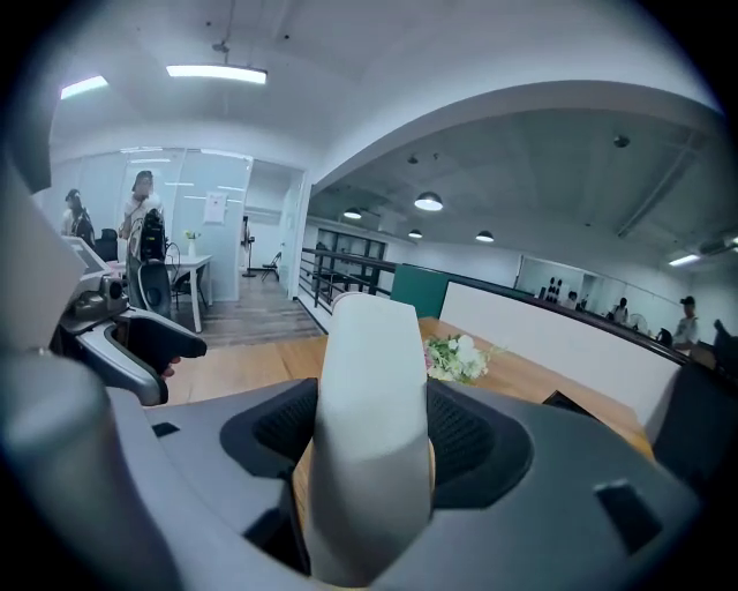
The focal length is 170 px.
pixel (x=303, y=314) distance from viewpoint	253.2 centimeters
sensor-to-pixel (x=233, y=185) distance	200.8 centimeters
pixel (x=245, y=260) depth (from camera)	411.6 centimeters
